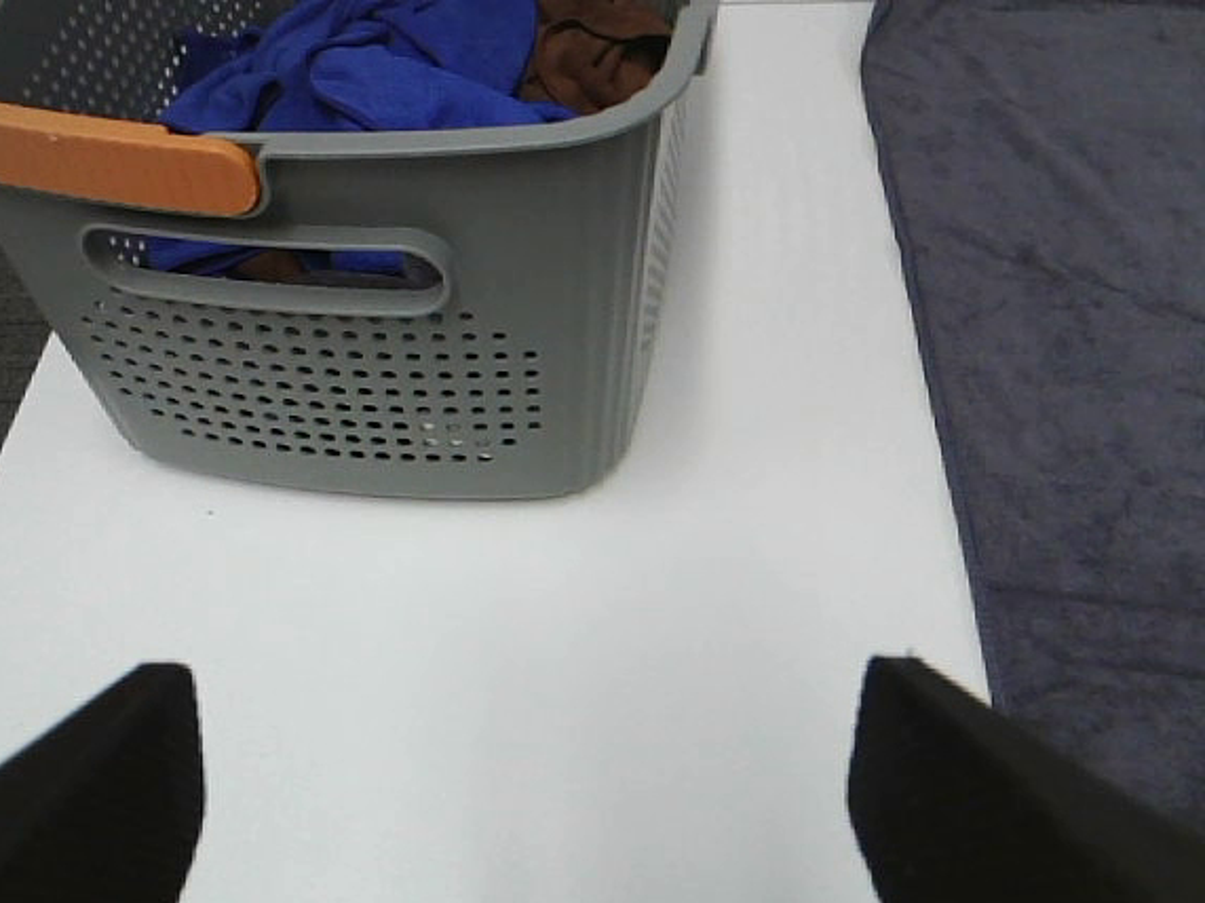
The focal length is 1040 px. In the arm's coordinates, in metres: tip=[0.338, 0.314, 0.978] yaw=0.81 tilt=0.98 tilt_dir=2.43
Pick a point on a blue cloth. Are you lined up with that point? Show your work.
Blue cloth: at (364, 64)
Where the gripper would land if lowered vertically: below the picture
Error right in the picture: about -0.086 m
Error up in the picture: about 0.399 m
Picture right, in the arm's axes = (cos(yaw), sin(yaw)) = (cos(0.81), sin(0.81)) = (0.689, 0.724)
Picture up, in the arm's axes = (-sin(yaw), cos(yaw)) = (-0.724, 0.689)
Move = error right * picture right + error up * picture up = -0.086 * (0.689, 0.724) + 0.399 * (-0.724, 0.689) = (-0.348, 0.213) m
New position = tip + move = (0.338, 0.314) + (-0.348, 0.213) = (-0.010, 0.527) m
Distance to move = sqrt((-0.348)^2 + 0.213^2) = 0.408 m
Lined up (within 0.02 m)? 0.408 >= 0.02, so no
